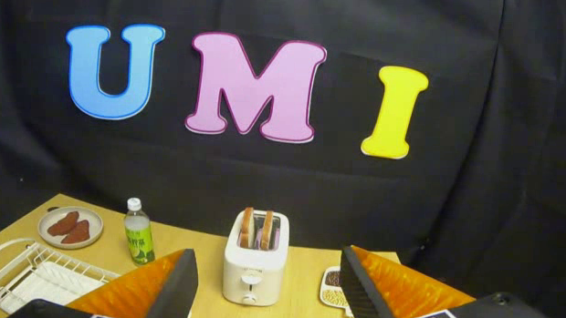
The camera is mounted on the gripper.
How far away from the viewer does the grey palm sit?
I can't tell, because I don't see any grey palm.

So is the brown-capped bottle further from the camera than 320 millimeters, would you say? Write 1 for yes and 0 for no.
I can't answer that: there isn't a brown-capped bottle in the photo.

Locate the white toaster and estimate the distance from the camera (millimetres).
(256, 261), 528 millimeters

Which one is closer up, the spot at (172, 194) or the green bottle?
The green bottle

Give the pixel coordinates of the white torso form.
There isn't a white torso form in this view.

